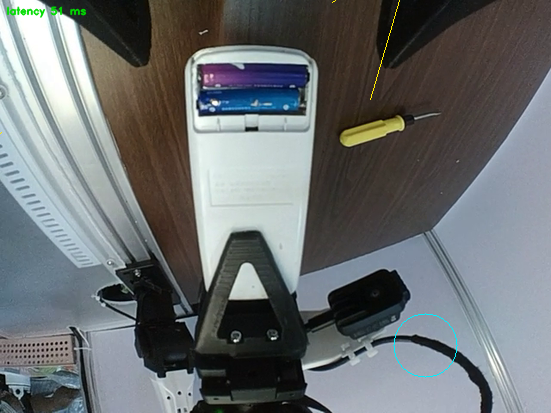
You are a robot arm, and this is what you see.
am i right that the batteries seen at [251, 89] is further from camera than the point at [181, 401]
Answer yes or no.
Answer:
no
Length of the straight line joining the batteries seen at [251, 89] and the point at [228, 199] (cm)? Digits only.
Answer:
4.8
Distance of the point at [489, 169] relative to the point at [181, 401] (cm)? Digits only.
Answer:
79.3
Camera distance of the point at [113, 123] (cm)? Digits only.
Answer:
20.9
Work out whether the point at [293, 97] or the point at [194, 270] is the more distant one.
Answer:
point at [194, 270]
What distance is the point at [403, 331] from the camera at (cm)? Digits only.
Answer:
63.8
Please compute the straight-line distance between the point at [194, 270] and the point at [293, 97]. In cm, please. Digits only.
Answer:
41.0
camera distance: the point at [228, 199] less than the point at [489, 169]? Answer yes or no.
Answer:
yes
